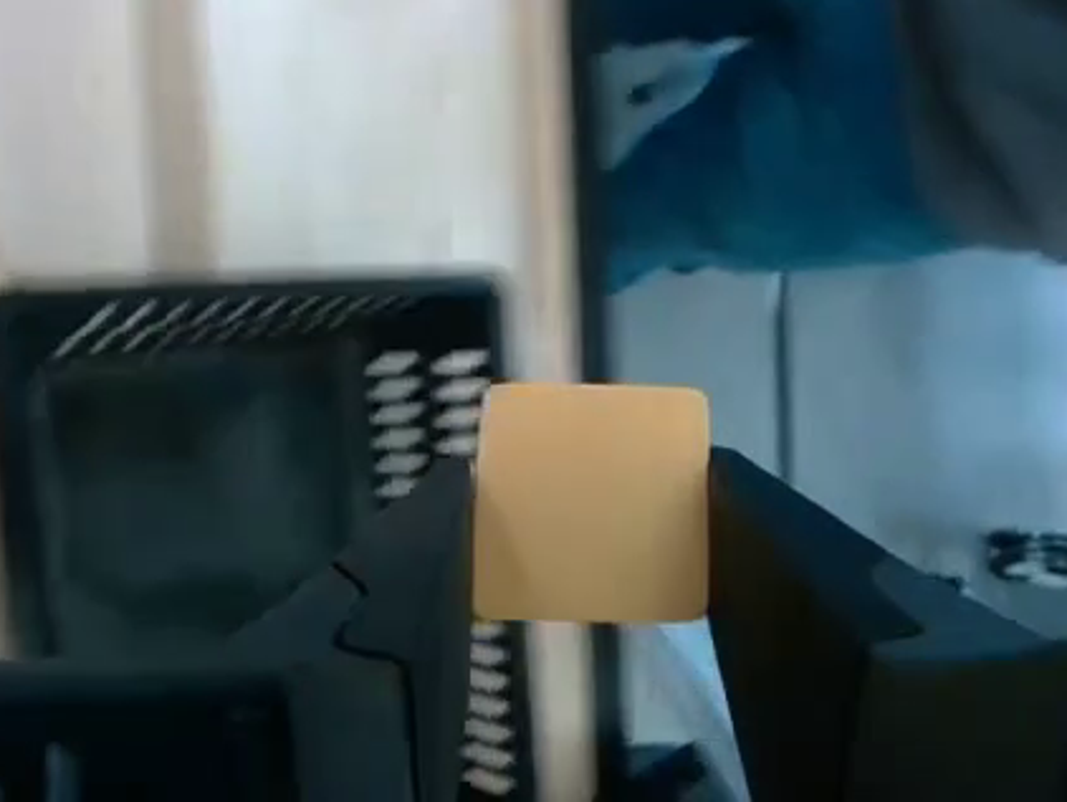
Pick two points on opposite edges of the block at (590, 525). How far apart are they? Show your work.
True span ≈ 3.0 cm
Opposite edges: (589, 621), (593, 386)
Span in the image = √((593 − 589)² + (621 − 386)²) = 235 px
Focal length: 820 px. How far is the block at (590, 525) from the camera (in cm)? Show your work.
Depth = focal length × true span / span in the image = 820 × 3.0 / 235 = 10.5 cm
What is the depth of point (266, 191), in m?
0.220
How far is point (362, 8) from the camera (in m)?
0.239
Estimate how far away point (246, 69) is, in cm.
21.6
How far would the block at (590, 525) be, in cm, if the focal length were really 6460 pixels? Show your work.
Depth = focal length × true span / span in the image = 6460 × 3.0 / 235 = 82.5 cm
